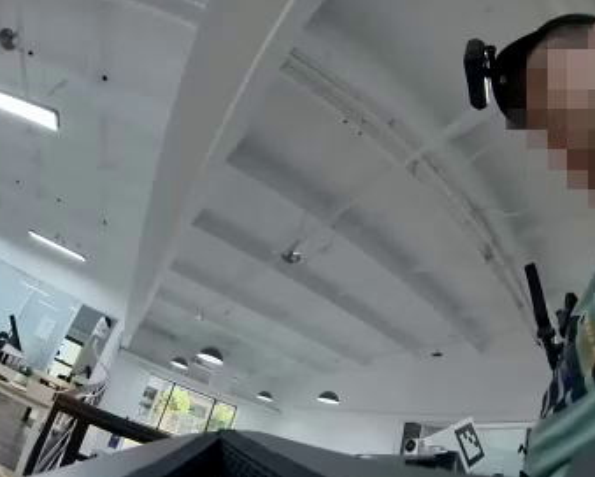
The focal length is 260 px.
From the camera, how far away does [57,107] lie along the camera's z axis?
2.366m

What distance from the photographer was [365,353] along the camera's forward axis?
5.888 m

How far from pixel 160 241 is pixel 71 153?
2830mm

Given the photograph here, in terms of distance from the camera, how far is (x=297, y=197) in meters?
3.009

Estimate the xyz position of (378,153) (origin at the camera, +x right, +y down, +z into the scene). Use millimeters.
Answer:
(763, -796, 2597)

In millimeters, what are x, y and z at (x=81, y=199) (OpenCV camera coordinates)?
(-3605, -881, 3654)

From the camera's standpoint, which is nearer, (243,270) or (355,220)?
(355,220)

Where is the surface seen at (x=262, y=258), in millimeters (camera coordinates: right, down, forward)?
(-508, 292, 3945)

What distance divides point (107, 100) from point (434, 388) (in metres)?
7.101

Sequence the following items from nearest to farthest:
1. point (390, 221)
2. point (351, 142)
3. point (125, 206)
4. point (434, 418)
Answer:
1. point (351, 142)
2. point (390, 221)
3. point (125, 206)
4. point (434, 418)

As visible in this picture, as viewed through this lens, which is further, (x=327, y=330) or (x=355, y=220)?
(x=327, y=330)

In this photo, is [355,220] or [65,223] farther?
[65,223]

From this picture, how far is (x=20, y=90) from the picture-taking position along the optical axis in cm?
207.2

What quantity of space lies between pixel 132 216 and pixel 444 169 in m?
4.250

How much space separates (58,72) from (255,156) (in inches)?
95.31

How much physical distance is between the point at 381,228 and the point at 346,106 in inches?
60.95

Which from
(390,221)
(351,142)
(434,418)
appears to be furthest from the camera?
(434,418)

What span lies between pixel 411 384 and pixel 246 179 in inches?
207.14

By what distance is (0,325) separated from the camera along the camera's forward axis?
2.725 m

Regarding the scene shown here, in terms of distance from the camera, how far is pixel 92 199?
143.05 inches

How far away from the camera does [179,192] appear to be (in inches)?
51.50

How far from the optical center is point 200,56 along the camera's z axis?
2.678 ft

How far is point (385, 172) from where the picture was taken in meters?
2.702
